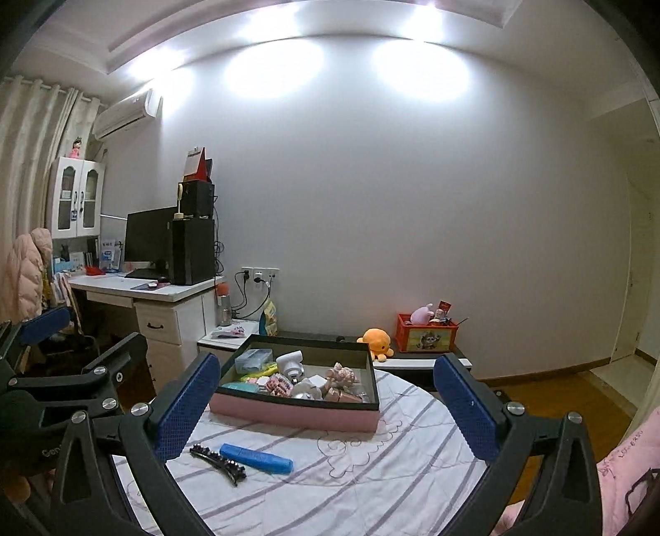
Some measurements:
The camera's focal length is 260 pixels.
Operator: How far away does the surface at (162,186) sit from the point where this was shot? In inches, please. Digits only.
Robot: 59.7
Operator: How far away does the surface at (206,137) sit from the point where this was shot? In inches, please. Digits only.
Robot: 57.0
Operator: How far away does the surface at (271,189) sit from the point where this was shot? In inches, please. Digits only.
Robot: 57.1
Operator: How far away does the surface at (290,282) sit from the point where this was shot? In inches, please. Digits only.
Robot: 59.2
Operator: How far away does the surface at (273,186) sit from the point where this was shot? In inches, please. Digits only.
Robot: 57.0
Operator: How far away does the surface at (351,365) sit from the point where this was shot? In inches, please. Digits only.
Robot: 21.4
